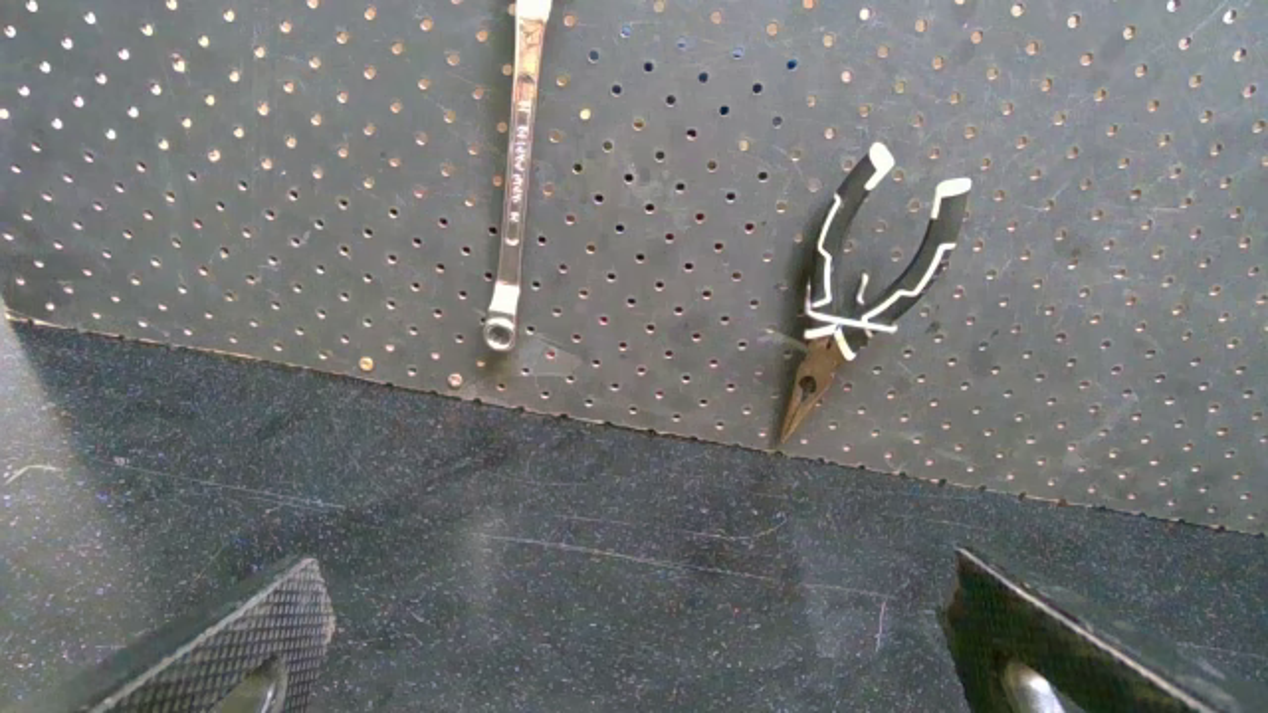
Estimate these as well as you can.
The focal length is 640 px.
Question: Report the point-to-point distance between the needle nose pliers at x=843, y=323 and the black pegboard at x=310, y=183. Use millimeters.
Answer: 274 mm.

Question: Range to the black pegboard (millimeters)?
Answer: 325 mm.

